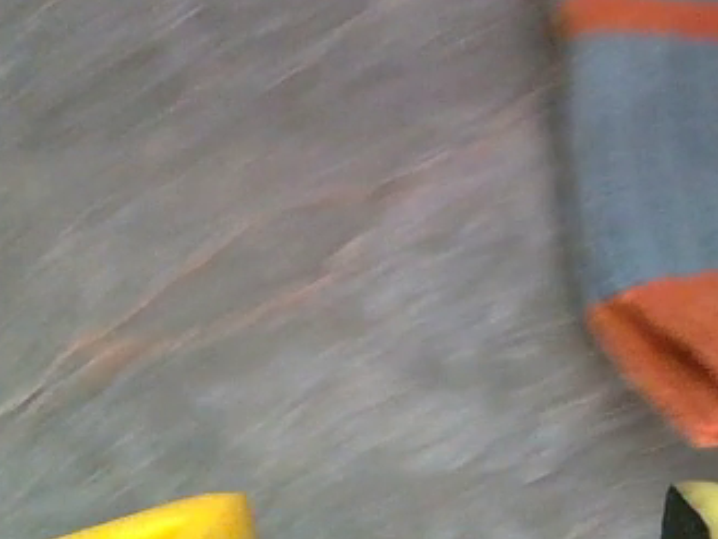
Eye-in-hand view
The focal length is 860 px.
**Question:** Under 3in from the camera, the surface at 455,526? True or false?
**Answer:** False

**Question:** Under 2.9in from the camera, the surface at 149,387? True or false?
**Answer:** False

**Question:** Under 3in from the camera, the surface at 570,219? True or false?
**Answer:** False

**Question:** Under 3in from the camera, the surface at 280,474? True or false?
**Answer:** False

**Question:** Under 3.3in from the camera, the surface at 690,151? True or false?
**Answer:** False

